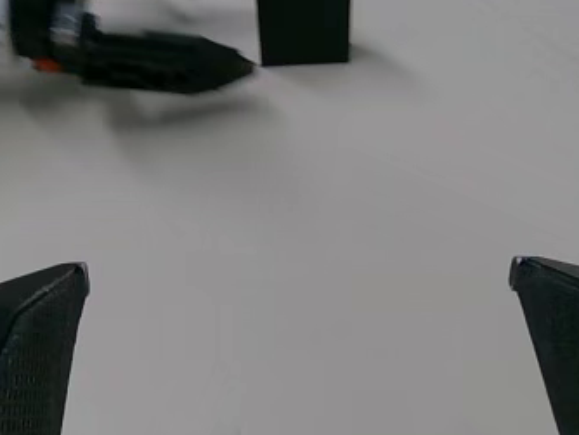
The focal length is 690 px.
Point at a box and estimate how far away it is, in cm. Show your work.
Position in the image: (302, 4)
Edge pixels: (256, 5), (350, 1)
Size in the image = sqrt((350 - 256)^2 + (5 - 1)^2) = 94 px
Actual size ≈ 4.2 cm
Distance from the camera = focal length * actual size / size in the image = 690 * 4.2 / 94 = 30.8 cm
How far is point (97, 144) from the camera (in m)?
0.305
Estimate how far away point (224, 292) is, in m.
0.244
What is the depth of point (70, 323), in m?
0.096
